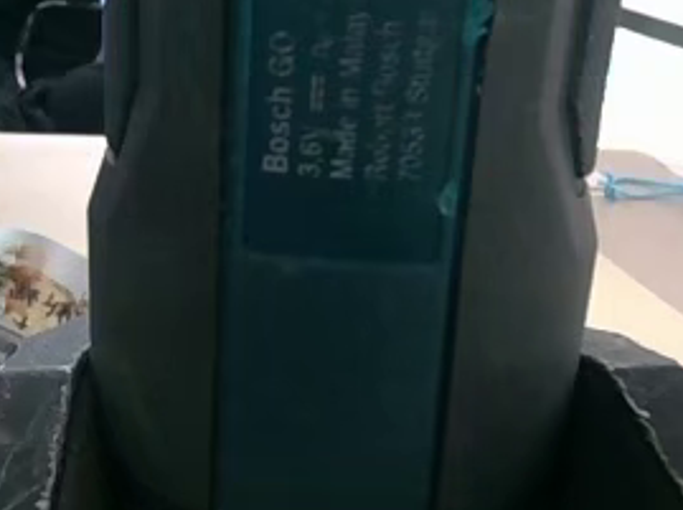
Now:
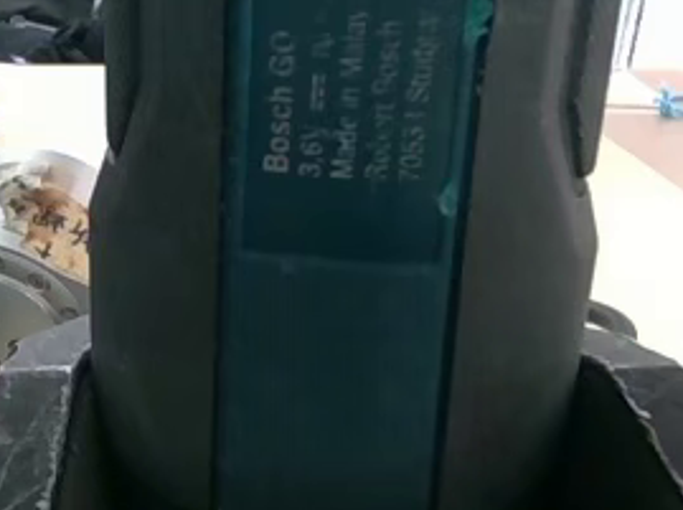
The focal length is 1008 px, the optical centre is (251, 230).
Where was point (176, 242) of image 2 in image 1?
on the gripper
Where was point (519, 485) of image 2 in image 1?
on the gripper
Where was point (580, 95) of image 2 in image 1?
on the gripper
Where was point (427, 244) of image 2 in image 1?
on the gripper
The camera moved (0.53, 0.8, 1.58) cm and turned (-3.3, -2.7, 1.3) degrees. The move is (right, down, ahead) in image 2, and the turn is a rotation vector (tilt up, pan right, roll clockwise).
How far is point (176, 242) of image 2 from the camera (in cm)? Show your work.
Match in image 1: it moves with the camera, so can't triangulate
Depth by eye ~ 6.6 cm
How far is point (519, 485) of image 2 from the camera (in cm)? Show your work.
Match in image 1: it moves with the camera, so can't triangulate
Depth by eye ~ 7.3 cm
